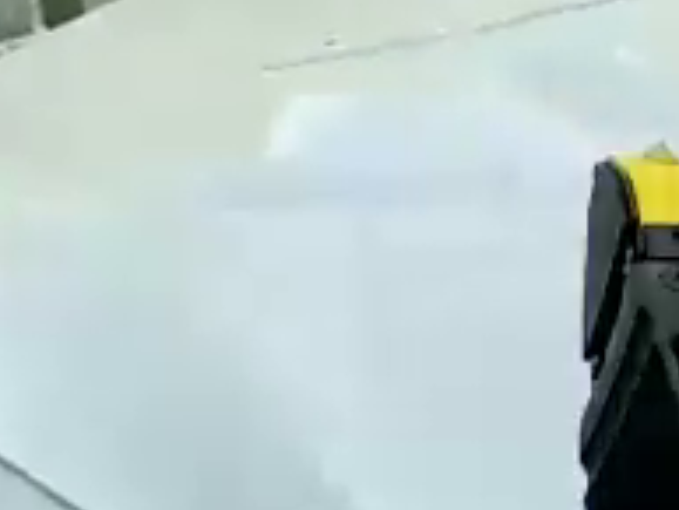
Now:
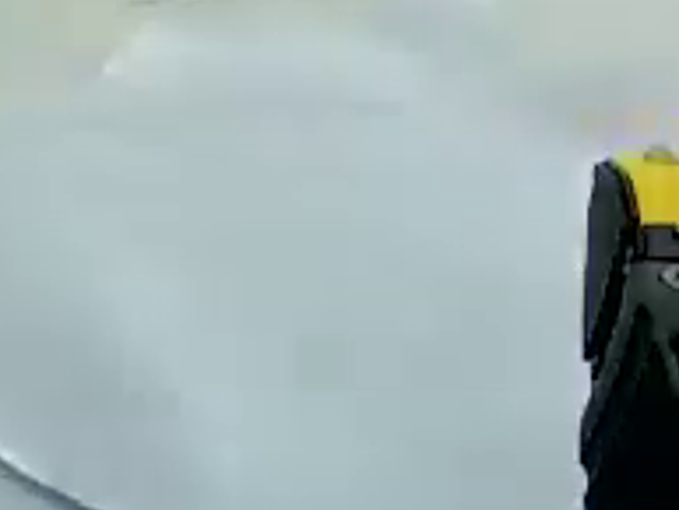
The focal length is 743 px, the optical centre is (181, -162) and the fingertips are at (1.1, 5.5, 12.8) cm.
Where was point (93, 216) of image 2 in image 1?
[247, 296]
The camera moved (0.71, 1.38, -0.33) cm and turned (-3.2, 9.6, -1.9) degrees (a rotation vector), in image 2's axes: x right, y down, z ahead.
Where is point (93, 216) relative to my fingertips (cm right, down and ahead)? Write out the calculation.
Same point in image 1: (247, 296)
Lens distortion: too large to triangulate
Estimated depth ≈ 25.8 cm
Right of the camera ≈ -3.4 cm
Down from the camera ≈ 14.5 cm
Offset = (right, down, depth) − fingertips = (-3.4, 14.5, 25.8) − (1.1, 5.5, 12.8) = (-4.5, 9.0, 13.0) cm
Between the fingers? no
